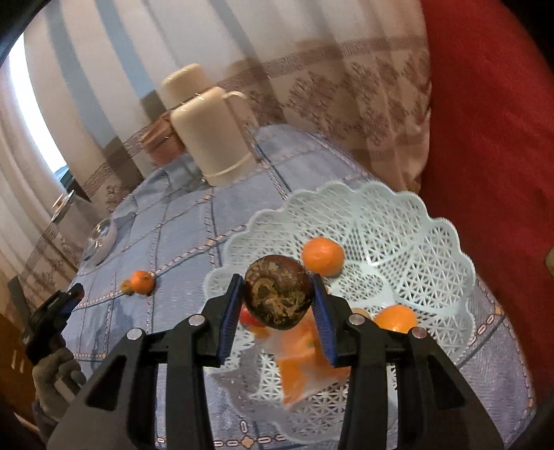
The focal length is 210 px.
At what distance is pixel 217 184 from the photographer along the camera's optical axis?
0.418 meters

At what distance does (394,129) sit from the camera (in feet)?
2.181

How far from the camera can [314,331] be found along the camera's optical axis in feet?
0.421

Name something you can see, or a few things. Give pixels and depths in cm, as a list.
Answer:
- mottled brown fruit [276,291]: 10.7 cm
- white lattice basket [440,249]: 13.4 cm

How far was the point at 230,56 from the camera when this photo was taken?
0.446 m

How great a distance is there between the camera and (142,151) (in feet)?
1.546

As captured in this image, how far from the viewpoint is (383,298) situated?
164 mm

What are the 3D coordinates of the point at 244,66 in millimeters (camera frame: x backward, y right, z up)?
(-480, -87, 459)

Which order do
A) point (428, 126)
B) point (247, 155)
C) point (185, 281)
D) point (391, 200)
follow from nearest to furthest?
point (391, 200), point (185, 281), point (247, 155), point (428, 126)

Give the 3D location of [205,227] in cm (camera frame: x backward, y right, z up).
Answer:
(-33.0, -11.0, -0.1)

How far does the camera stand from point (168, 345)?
0.200 ft

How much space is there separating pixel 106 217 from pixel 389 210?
0.743 meters

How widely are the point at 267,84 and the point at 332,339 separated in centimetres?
64.2

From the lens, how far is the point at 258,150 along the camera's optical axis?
460 mm

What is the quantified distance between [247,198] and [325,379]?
0.285 metres

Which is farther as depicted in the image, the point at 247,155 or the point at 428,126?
the point at 428,126

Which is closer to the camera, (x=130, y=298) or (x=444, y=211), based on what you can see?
(x=130, y=298)

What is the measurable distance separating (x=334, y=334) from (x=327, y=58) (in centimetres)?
72.1
